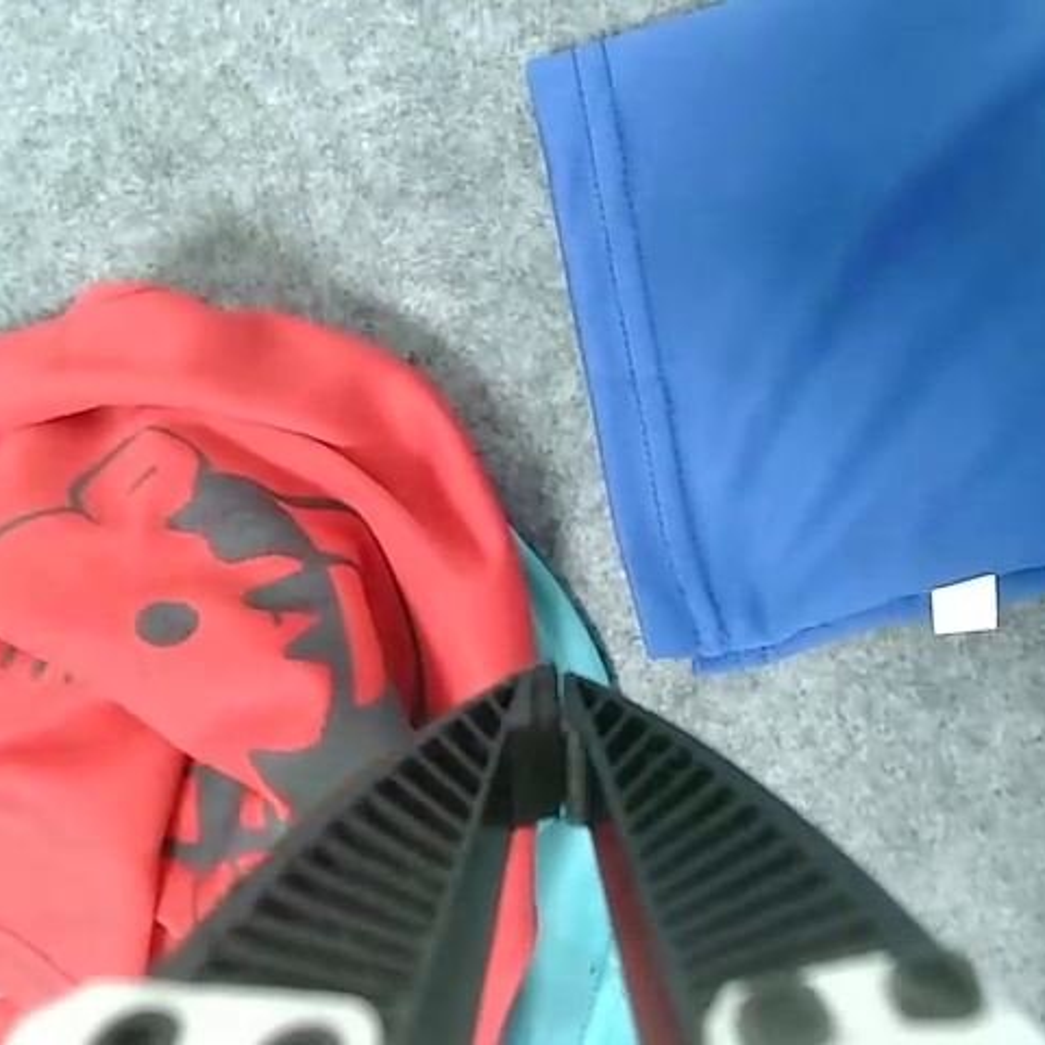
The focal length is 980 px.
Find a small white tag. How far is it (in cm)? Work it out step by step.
Pixel: (963, 604)
Edges: (932, 605), (998, 605)
Apparent size = 998 - 932 = 66 px
True size ≈ 1.5 cm
Depth = focal length * true size / apparent size = 980 * 1.5 / 66 = 22.3 cm
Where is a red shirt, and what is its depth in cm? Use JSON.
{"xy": [123, 547], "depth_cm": 19.2}
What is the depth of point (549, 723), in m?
0.121
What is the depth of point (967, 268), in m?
0.223
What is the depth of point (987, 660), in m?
0.235
